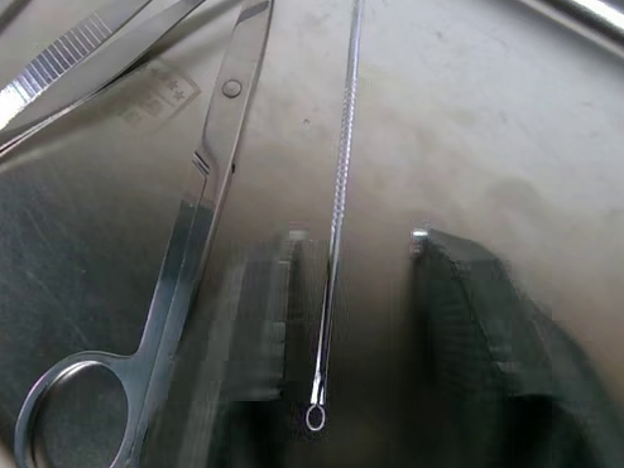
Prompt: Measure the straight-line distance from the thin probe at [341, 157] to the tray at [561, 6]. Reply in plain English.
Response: Measured point to point, the thin probe at [341, 157] and the tray at [561, 6] are 3.0 in apart.

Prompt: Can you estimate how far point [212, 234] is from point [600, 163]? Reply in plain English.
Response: Between point [600, 163] and point [212, 234], the distance is 3.7 in.

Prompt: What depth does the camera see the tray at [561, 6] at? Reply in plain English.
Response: In camera coordinates, the tray at [561, 6] has a depth of 5.1 in.

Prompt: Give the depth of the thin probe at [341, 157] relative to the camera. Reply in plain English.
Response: The thin probe at [341, 157] lies at roughly 4.5 in from the camera.

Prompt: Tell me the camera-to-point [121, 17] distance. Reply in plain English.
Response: The z-distance from the camera to point [121, 17] is 5.1 in.

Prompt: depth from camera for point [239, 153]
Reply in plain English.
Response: The range from the camera to point [239, 153] is 4.5 in.

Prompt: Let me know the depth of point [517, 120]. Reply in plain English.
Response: The estimated depth of point [517, 120] from the camera is 4.8 in.

